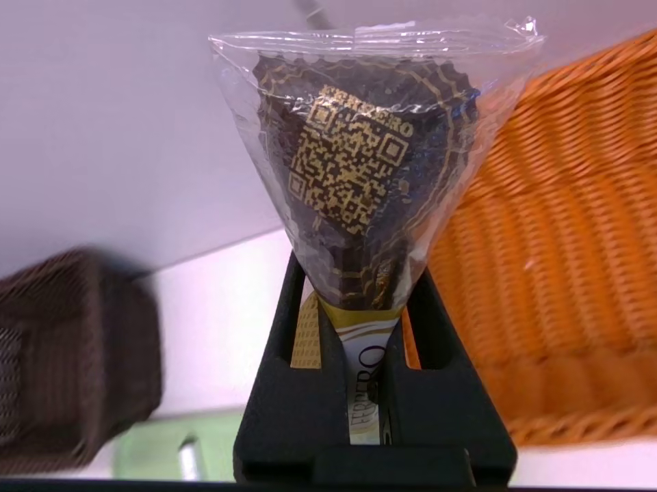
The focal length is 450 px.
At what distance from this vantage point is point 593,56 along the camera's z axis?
26.4cm

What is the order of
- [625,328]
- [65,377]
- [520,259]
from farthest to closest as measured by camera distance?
1. [65,377]
2. [520,259]
3. [625,328]

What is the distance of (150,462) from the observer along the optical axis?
1.446 ft

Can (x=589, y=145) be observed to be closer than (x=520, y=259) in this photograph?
Yes

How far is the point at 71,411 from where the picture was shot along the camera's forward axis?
502 mm

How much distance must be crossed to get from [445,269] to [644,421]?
0.159 metres

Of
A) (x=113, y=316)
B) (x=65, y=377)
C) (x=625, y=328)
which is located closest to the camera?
(x=625, y=328)

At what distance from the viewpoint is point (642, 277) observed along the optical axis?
28.9 cm

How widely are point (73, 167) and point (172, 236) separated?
0.452ft

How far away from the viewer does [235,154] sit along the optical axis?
0.314m

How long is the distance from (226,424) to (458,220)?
0.278 metres

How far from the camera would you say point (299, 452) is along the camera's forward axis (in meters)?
0.063

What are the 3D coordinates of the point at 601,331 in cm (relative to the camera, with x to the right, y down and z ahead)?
(17.5, 5.5, 29.1)

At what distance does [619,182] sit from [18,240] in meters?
0.494

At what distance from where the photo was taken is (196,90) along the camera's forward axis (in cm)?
25.1

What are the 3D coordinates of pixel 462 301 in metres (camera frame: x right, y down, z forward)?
(0.099, 0.041, 0.333)

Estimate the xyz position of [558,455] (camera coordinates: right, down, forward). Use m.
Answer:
(0.148, 0.136, 0.290)

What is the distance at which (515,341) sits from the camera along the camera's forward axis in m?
0.311

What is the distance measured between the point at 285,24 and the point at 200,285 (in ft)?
1.060

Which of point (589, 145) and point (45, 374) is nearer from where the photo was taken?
point (589, 145)

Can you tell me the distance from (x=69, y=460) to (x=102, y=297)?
0.141 metres

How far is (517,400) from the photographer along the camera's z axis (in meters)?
0.268

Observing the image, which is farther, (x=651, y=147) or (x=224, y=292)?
(x=224, y=292)
